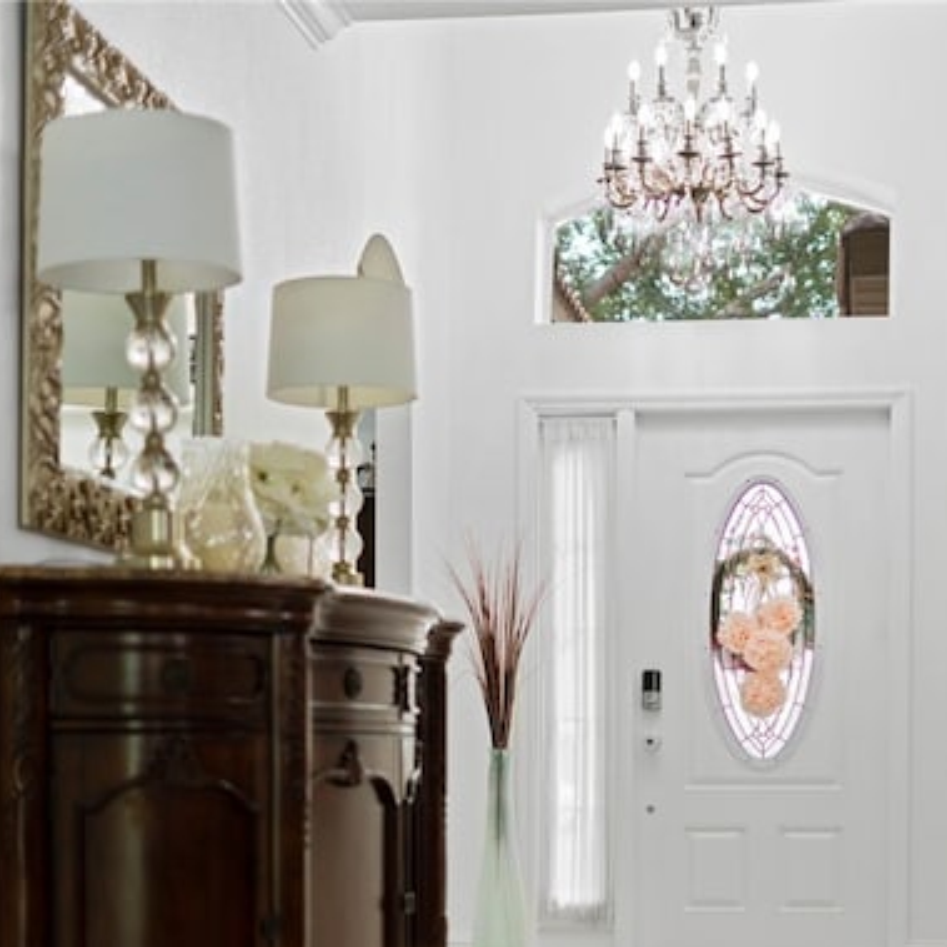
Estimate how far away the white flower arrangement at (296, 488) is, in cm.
367.2
